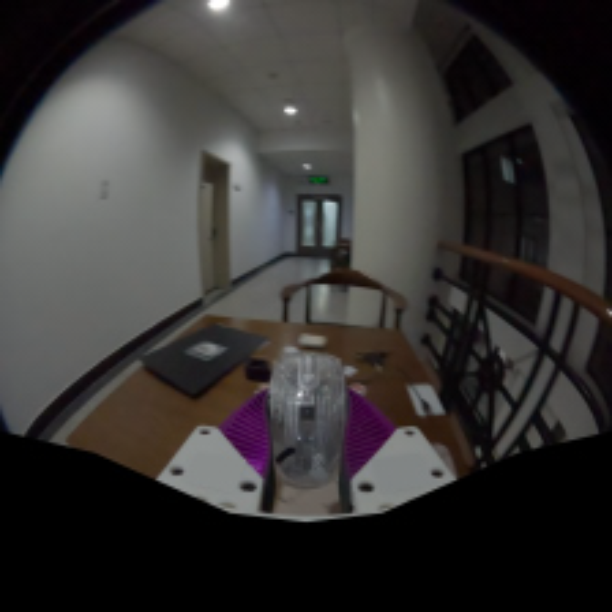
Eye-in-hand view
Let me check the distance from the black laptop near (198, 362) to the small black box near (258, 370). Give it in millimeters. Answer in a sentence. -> My estimate is 165 millimetres.
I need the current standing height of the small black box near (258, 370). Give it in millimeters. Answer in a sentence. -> I'd say 32 millimetres.
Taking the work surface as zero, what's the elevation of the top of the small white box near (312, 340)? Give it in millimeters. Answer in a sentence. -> It reaches 19 millimetres.
